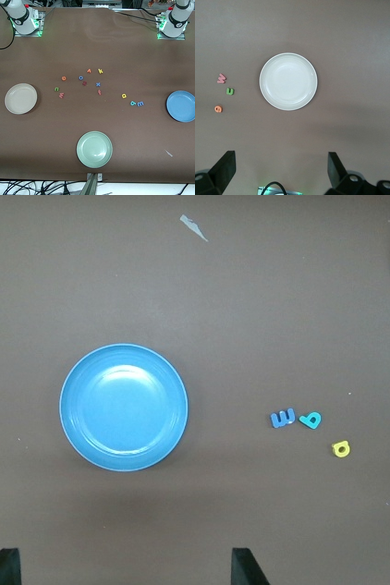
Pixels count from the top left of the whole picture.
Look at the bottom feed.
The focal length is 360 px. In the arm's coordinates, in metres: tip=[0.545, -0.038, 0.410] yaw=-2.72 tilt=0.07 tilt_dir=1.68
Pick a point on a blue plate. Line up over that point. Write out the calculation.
Blue plate: pixel (124, 406)
Going straight down, the gripper lands at: (148, 420)
Error right in the picture ≈ -0.039 m
Error up in the picture ≈ 0.022 m
Picture right, in the arm's axes = (cos(yaw), sin(yaw)) = (cos(-2.72), sin(-2.72)) = (-0.912, -0.409)
Picture up, in the arm's axes = (-sin(yaw), cos(yaw)) = (0.409, -0.912)
Move = error right · picture right + error up · picture up = -0.039 · (-0.912, -0.409) + 0.022 · (0.409, -0.912) = (0.045, -0.004) m
Target = tip + move = (0.545, -0.038) + (0.045, -0.004) = (0.590, -0.042) m
Distance to move = √(0.045² + (-0.004)²) = 0.045 m
Lined up before moving (within 0.02 m)? 0.045 ≥ 0.02, so no
